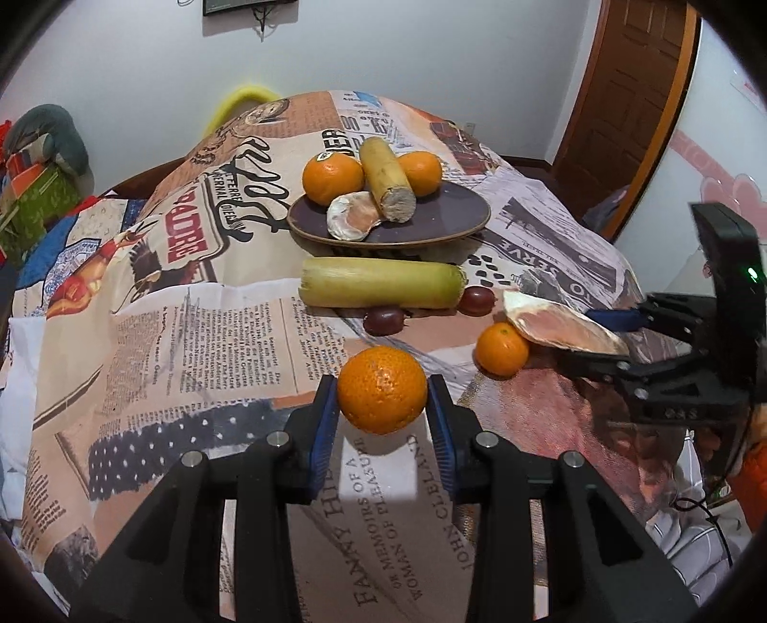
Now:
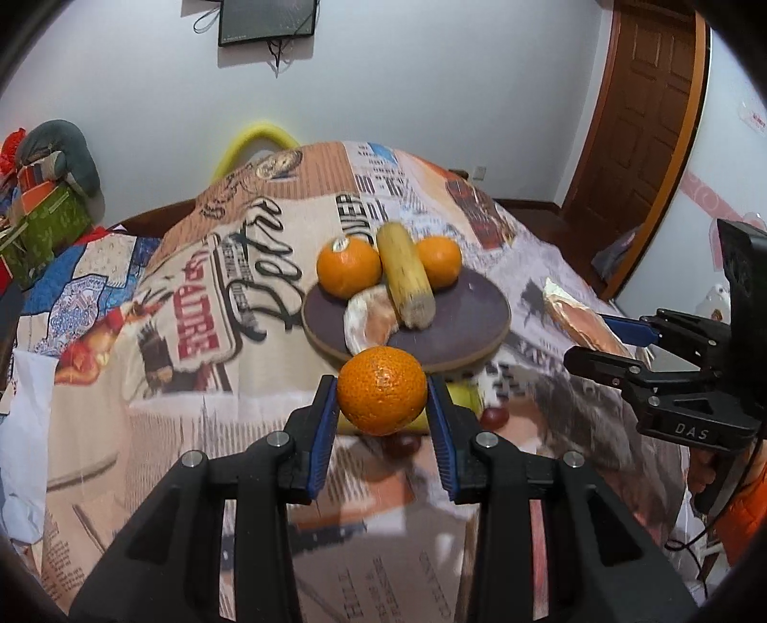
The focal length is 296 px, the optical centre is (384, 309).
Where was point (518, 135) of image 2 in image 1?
[507, 94]
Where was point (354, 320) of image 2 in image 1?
[336, 211]
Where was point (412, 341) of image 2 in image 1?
[393, 233]
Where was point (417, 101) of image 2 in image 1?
[404, 59]
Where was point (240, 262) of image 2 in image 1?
[230, 187]
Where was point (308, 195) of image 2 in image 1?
[295, 134]
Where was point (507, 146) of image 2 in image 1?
[496, 104]
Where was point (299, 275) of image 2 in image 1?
[286, 194]
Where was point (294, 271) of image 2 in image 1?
[281, 191]
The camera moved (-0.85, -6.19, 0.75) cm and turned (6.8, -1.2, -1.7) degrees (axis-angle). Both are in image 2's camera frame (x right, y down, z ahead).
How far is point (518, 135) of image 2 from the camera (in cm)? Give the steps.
Same point in image 1: (507, 94)
Lens distortion: too large to triangulate
Depth ≈ 150.2 cm
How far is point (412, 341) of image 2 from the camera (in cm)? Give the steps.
Same point in image 1: (393, 233)
Lens distortion: small
With the camera's turn undone = (393, 233) rotated by (-6.8, 1.2, 1.7) degrees = (401, 270)
Disparity in y = 270 - 341 = -71 px
Pixels from centre = 270 - 309 = -39 px
Depth = (focal length · move down - pixels from centre · move ahead) / disparity = (296 · (-6.19) - (-39) · 0.75) / (-71) = (-1832.24 - (-29.25)) / (-71) = -1802.99 / (-71) = 25.4 cm
